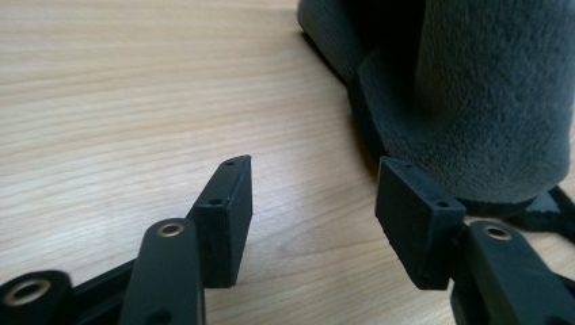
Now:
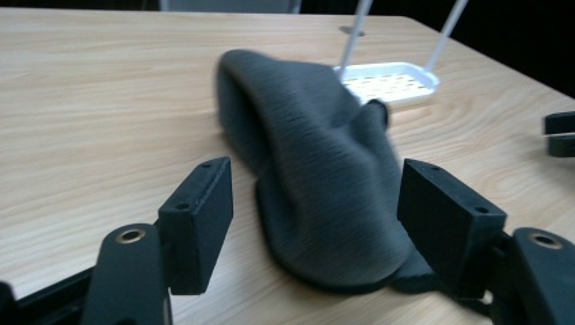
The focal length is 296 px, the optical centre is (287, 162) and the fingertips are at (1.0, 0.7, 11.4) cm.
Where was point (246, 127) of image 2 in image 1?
[339, 18]
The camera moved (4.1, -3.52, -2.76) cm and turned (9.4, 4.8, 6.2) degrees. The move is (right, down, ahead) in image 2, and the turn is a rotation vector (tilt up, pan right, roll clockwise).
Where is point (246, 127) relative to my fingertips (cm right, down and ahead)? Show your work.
Match in image 1: (339, 18)
Lens distortion: small
With the camera's turn undone = (339, 18) rotated by (-9.4, -4.8, -6.2) degrees = (299, 72)
Disparity in y = 72 - 127 = -55 px
Pixels from centre = 72 - 162 = -90 px
Depth = (focal length * move down - pixels from centre * move ahead) / disparity = (296 * (-3.52) - (-90) * (-2.76)) / (-55) = (-1041.92 - 248.4) / (-55) = -1290.32 / (-55) = 23.5 cm
Right of the camera = (x - centre x) * depth / focal length = (246 - 287) * 23.5 / 296 = -3.3 cm
Down from the camera = (y - centre y) * depth / focal length = (127 - 162) * 23.5 / 296 = -2.8 cm
Offset = (right, down, depth) - fingertips = (-3.3, -2.8, 23.5) - (1.0, 0.7, 11.4) = (-4.3, -3.5, 12.1) cm
Would the fingertips close on that exact spot? no
